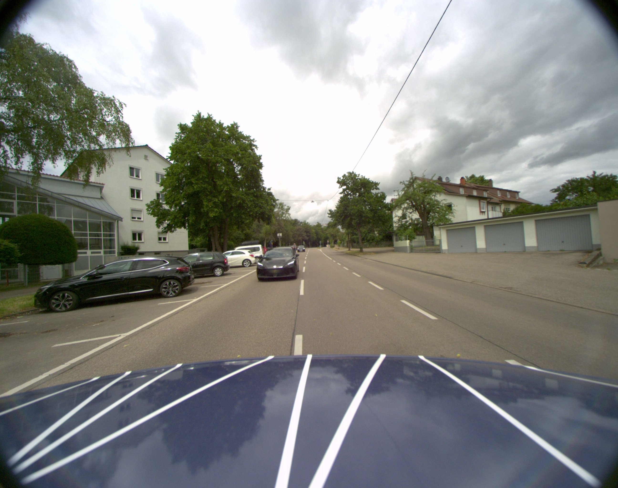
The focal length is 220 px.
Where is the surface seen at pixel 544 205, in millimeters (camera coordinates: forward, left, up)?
(30680, -33133, 5720)

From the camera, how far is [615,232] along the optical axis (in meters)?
10.7

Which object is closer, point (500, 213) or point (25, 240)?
point (25, 240)

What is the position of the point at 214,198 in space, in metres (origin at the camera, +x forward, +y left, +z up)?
(19.75, 8.71, 4.39)

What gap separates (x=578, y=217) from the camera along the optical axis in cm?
1298

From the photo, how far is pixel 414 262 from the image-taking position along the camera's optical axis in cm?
1581

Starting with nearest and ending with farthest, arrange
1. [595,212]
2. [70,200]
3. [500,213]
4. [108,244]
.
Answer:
[595,212] < [70,200] < [108,244] < [500,213]

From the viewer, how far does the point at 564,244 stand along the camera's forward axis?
44.2 ft

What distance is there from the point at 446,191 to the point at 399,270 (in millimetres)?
23653

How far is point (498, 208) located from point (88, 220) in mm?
54297

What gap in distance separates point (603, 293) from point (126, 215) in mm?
35795

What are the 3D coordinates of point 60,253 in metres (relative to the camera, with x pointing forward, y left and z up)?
(12.47, 14.37, -0.41)

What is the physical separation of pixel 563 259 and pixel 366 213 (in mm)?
14815

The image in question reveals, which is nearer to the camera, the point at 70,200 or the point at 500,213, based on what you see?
the point at 70,200

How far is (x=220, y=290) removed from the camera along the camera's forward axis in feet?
29.1

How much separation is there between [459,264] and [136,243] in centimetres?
3262

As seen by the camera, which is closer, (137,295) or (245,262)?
(137,295)

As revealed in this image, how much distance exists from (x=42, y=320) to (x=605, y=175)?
46.4 meters

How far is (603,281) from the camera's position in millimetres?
6920

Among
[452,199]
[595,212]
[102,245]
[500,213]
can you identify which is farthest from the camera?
[500,213]

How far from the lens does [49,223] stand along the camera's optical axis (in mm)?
12519

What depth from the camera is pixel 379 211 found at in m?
27.5

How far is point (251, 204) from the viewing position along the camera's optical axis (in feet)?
65.4
